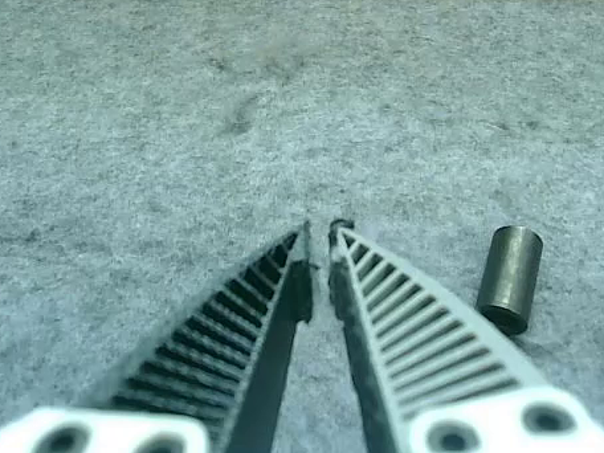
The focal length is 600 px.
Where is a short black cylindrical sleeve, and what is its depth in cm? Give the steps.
Location: (511, 280)
Edges: (484, 275), (536, 284)
Size in the image = sqrt((536 - 484)**2 + (284 - 275)**2) = 53 px
Physical size ~ 1.7 cm
Depth = focal length * physical size / size in the image = 600 * 1.7 / 53 = 19.2 cm
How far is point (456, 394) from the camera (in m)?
0.085
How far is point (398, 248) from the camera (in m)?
0.225
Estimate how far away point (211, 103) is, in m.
0.279
